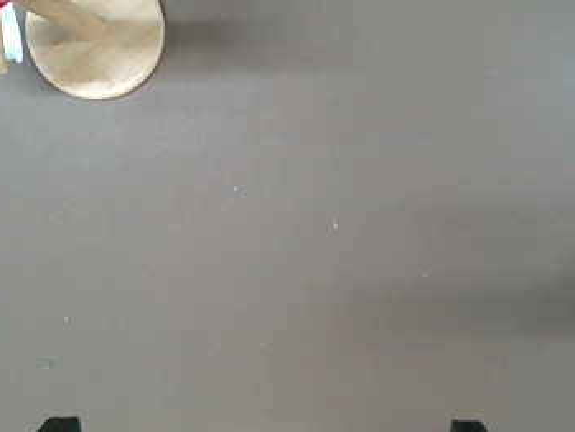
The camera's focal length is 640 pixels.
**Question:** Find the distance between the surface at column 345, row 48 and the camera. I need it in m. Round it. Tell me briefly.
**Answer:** I'd estimate 0.58 meters.

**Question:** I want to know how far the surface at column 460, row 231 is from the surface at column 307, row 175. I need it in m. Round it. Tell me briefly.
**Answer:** Just about 0.15 meters.

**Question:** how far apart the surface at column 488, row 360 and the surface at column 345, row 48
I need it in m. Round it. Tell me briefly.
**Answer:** I'd say 0.33 meters.

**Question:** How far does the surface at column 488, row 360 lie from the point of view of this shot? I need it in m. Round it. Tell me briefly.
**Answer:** 0.61 meters, roughly.

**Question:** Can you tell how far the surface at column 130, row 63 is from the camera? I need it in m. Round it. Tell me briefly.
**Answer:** I'd estimate 0.58 meters.

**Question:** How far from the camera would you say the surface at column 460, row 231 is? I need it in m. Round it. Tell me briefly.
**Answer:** 0.60 meters or so.

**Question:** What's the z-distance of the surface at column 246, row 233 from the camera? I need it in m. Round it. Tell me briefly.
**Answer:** Maybe 0.61 meters.

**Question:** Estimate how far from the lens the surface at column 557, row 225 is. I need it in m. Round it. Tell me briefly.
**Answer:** 0.60 meters.

